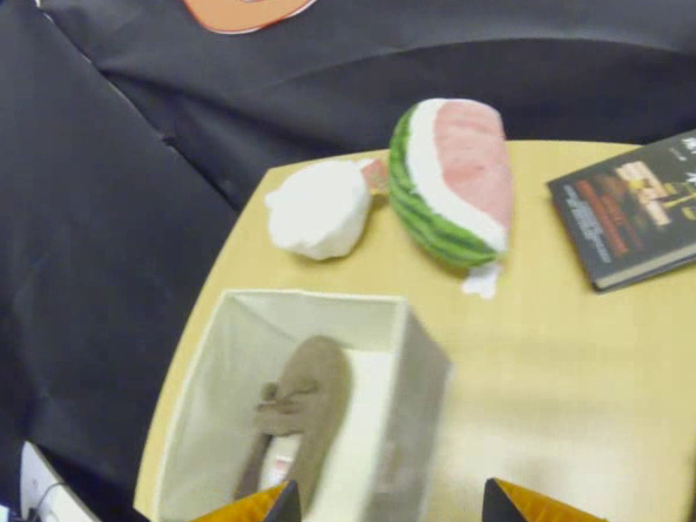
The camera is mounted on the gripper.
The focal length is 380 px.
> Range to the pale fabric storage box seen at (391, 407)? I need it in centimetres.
Roughly 22.7 centimetres from the viewpoint.
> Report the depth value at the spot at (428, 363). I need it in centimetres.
About 30.7 centimetres from the camera.
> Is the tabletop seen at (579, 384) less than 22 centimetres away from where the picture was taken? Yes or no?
no
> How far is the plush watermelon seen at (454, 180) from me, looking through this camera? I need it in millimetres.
About 390 millimetres.
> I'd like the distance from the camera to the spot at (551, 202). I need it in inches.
Maybe 18.4 inches.
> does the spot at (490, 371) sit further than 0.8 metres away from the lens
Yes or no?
no
